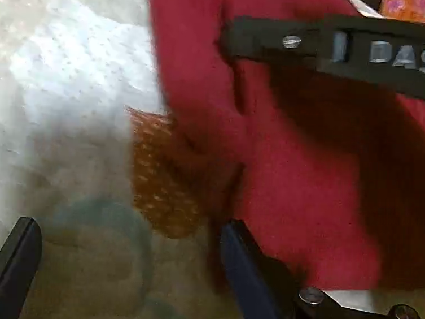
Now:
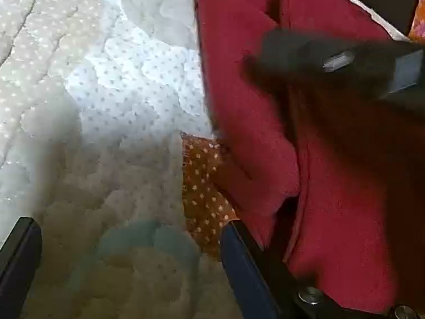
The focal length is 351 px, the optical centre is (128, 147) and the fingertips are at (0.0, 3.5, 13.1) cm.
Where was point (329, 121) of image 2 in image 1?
[289, 92]
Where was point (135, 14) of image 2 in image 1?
out of view
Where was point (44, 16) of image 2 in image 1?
out of view
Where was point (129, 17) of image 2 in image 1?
out of view
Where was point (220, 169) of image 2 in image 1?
[169, 143]
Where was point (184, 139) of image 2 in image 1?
[132, 114]
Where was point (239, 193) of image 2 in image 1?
[189, 167]
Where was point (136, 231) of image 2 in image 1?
[83, 209]
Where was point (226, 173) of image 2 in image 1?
[175, 148]
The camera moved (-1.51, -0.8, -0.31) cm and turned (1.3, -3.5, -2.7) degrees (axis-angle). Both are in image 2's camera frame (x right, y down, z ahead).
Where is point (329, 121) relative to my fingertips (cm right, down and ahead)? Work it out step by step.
Same point in image 1: (289, 92)
Lens distortion: too large to triangulate
Estimated depth ≈ 15.4 cm
Right of the camera ≈ 10.0 cm
Down from the camera ≈ -1.3 cm
From the fingertips = (right, down, depth) - fingertips = (10.0, -1.3, 15.4) - (0.0, 3.5, 13.1) = (10.0, -4.8, 2.3) cm
Between the fingers? no
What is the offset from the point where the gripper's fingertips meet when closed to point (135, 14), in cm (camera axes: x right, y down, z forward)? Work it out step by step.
Same point in image 1: out of view, so can't triangulate
Estimated depth ≈ 20.7 cm
Right of the camera ≈ 0.4 cm
Down from the camera ≈ -8.2 cm
From the fingertips = (right, down, depth) - fingertips = (0.4, -8.2, 20.7) - (0.0, 3.5, 13.1) = (0.4, -11.7, 7.6) cm
Between the fingers? no
